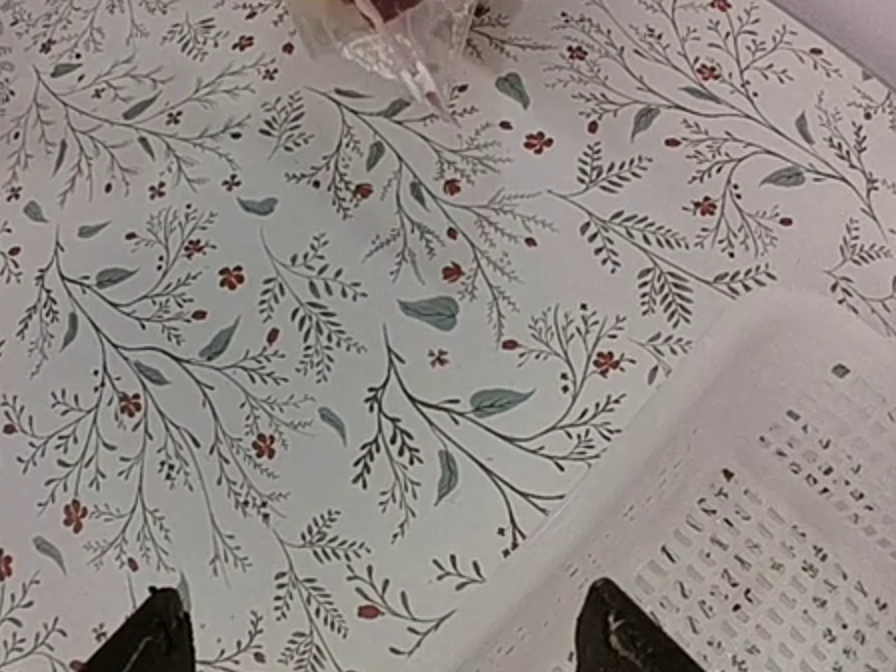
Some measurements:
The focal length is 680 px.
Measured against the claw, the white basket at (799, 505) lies right.
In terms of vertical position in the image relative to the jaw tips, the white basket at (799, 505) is further up.
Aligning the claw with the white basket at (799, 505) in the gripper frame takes 20.5 cm right and 13.2 cm down.
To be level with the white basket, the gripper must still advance 13.5 cm.
